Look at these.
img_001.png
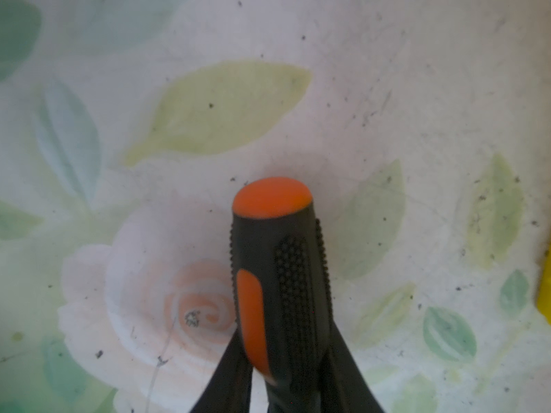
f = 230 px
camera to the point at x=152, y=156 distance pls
Around 3.3 inches.

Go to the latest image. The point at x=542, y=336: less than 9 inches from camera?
Yes.

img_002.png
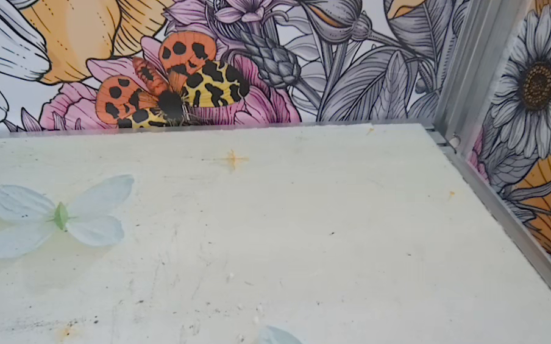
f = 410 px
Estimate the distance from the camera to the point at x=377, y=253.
Around 11.2 inches.

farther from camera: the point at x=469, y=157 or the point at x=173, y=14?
The point at x=469, y=157.

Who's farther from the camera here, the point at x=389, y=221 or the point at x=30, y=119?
The point at x=30, y=119.

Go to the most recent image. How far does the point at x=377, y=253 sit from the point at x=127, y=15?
Around 11.4 inches.

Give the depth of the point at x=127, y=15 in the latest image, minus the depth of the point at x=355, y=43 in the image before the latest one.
12.4 inches.

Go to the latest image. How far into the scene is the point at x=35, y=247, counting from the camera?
Around 10.8 inches.

